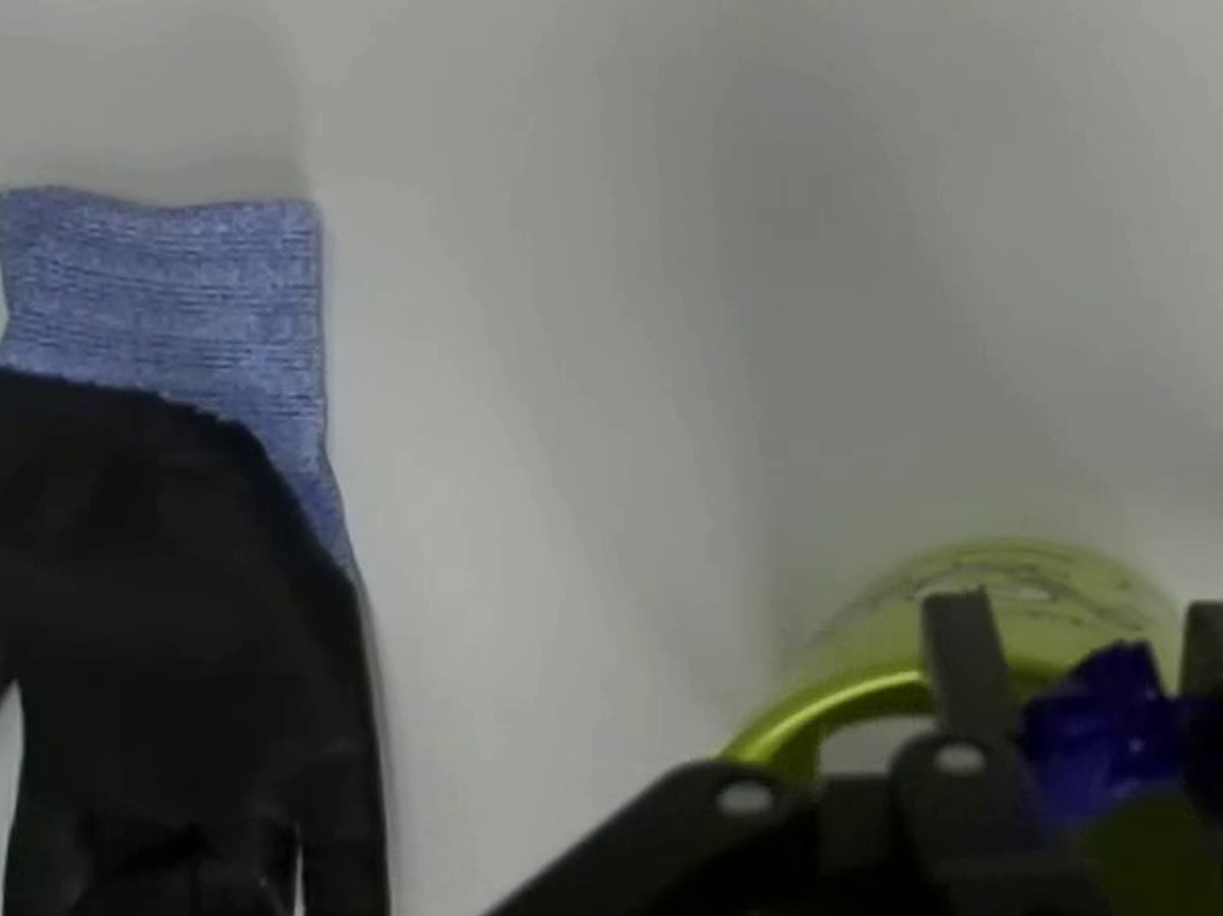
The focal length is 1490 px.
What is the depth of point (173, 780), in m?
0.302
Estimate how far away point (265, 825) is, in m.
0.301
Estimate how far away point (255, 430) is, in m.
0.298
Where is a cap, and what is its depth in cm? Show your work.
Position in the image: (1103, 729)
Opposite edges: (1084, 662), (1142, 792)
Apparent size = √((1142 - 1084)² + (792 - 662)²) = 142 px
True size ≈ 1.7 cm
Depth = focal length · true size / apparent size = 1490 · 1.7 / 142 = 17.8 cm
